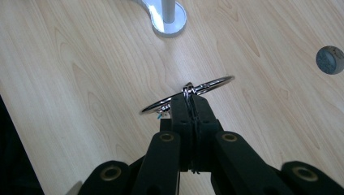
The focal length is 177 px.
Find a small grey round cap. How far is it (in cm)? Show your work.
Location: (330, 59)
Opposite edges: (329, 45), (329, 74)
Size in the image = 74 − 45 = 29 px
Real size ≈ 4.9 cm
Distance = focal length × real size ÷ size in the image = 177 × 4.9 ÷ 29 = 29.9 cm
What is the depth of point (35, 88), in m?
0.286
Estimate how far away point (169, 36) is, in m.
0.293
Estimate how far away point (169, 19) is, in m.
0.277
